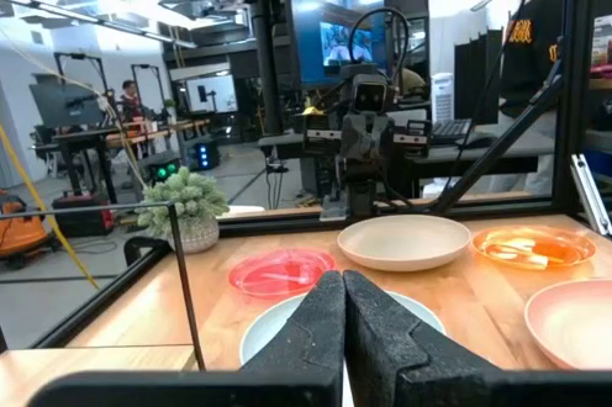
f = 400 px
Moving straight along its axis, the tool tip reaches the level of the pink plate near (607, 324) after 23 centimeters.
The side-to-side move that centers the gripper on the pink plate near (607, 324) is 28 centimeters right.
In the end effector frame, the vertical misalignment between the approach axis and the pink plate near (607, 324) is 17 centimeters down.
